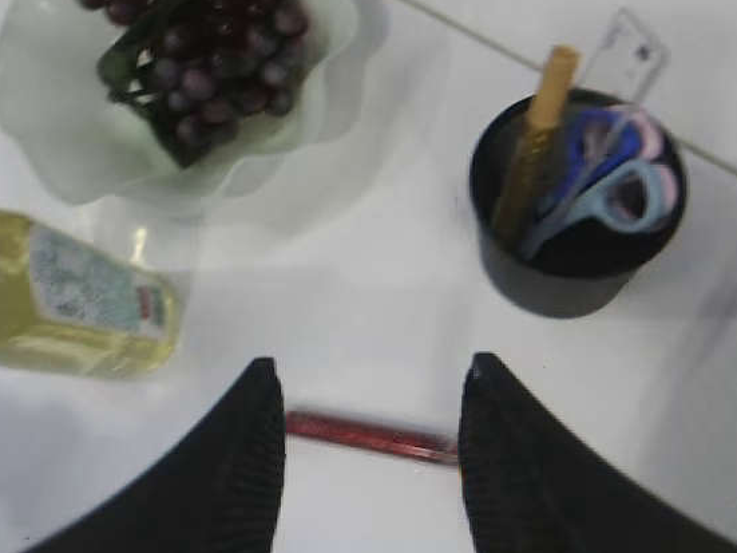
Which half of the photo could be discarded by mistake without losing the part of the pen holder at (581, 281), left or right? left
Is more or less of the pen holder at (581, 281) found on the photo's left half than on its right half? less
